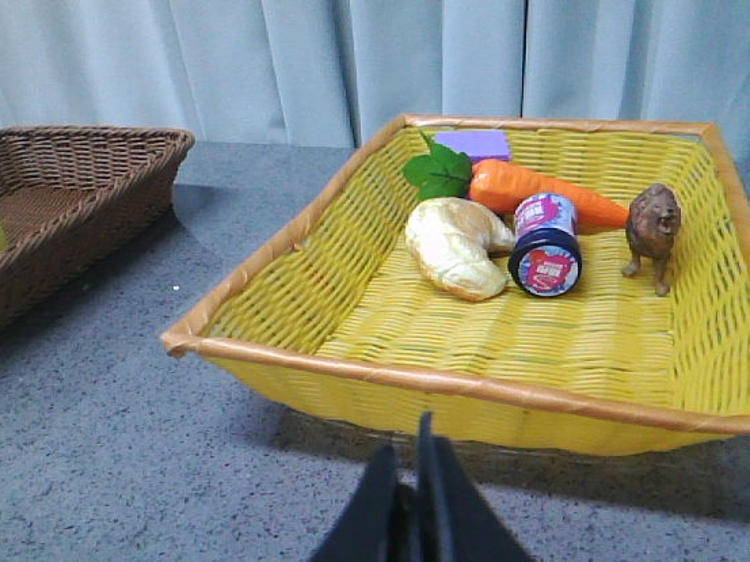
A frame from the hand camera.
(1) open gripper how much for the small jar near 545,264 in centimetres?
Solution: 4.2
(2) how far away is the carrot near 501,183 from the camera in this shot
Give it in centimetres.
Solution: 51.3
(3) Quick one: the brown wicker basket near 72,183 or the yellow basket near 328,322, which is farther out from the camera?
Solution: brown wicker basket
